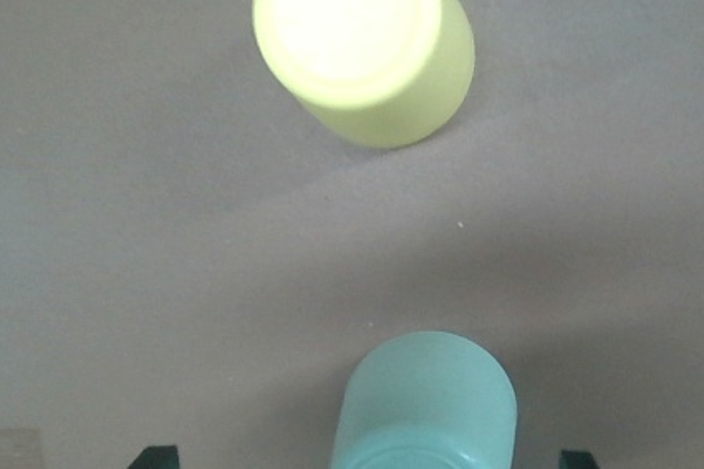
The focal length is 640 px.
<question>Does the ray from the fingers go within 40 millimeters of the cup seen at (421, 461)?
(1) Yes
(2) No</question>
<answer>(1)</answer>
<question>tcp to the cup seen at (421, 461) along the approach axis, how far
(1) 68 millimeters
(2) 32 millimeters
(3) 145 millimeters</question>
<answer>(2)</answer>
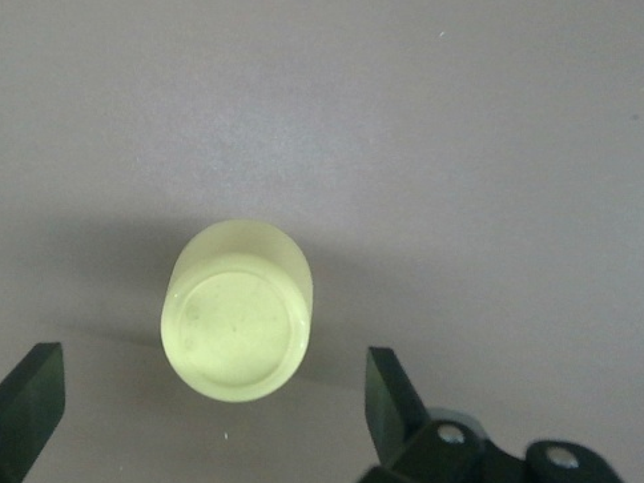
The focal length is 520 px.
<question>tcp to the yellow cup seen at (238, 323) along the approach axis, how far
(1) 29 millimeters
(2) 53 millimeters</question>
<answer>(1)</answer>
